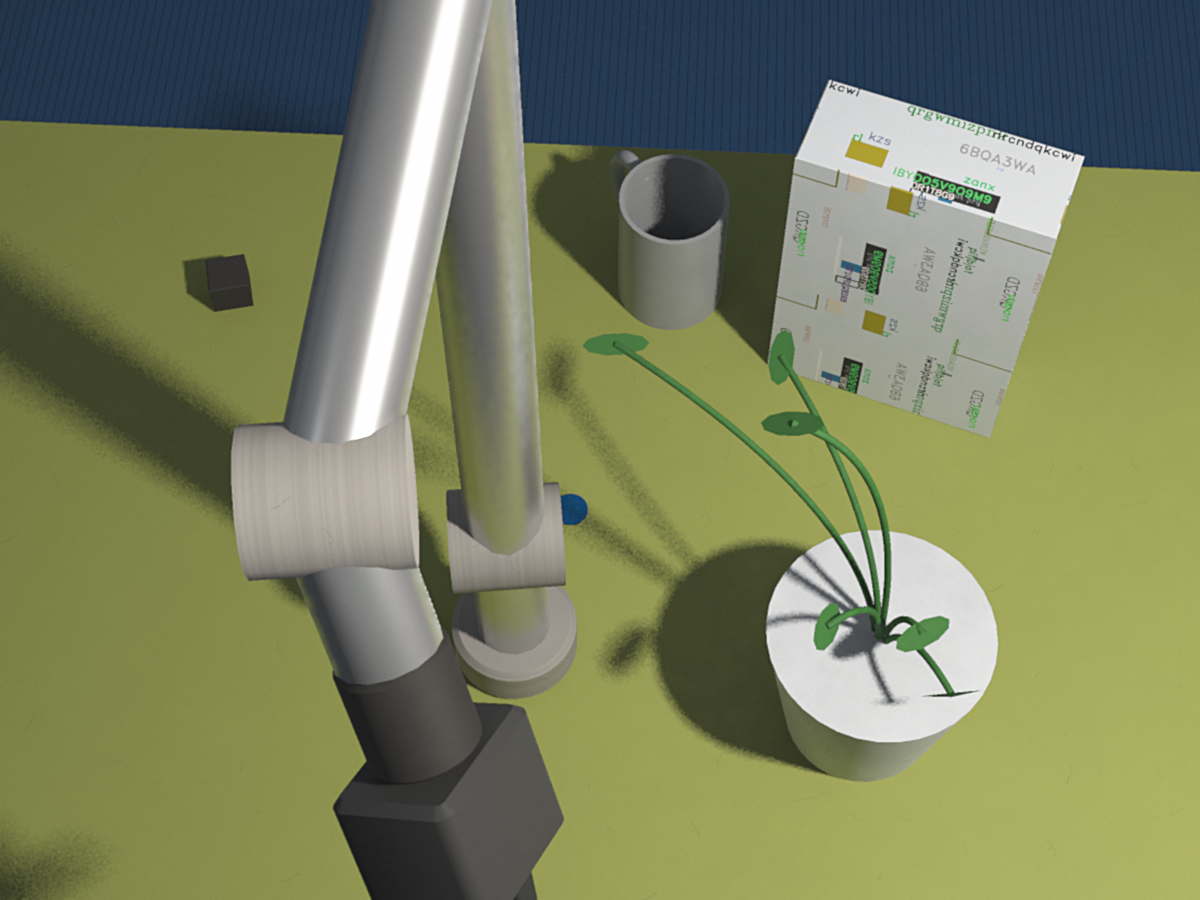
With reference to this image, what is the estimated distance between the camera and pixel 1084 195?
4.725 ft

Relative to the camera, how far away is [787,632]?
1.153 metres

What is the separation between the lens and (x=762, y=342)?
1.382 metres

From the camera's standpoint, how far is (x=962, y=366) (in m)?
1.288

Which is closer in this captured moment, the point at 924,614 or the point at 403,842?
the point at 403,842

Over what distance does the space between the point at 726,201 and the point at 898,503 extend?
222mm

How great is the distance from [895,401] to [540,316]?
24.4 cm

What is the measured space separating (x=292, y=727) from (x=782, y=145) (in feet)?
4.943

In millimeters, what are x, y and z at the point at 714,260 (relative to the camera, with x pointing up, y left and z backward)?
(123, -74, -1336)

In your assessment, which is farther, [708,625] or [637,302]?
[637,302]

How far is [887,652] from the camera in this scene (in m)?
1.147

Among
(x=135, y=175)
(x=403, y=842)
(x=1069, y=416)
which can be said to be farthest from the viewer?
(x=135, y=175)

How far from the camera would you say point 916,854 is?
1.211m

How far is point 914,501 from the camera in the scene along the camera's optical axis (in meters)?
1.324

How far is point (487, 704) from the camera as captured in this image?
32.83 inches

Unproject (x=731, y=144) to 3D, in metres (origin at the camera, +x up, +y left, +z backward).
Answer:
(0.384, -0.165, -2.590)

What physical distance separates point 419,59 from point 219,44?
2.008 m
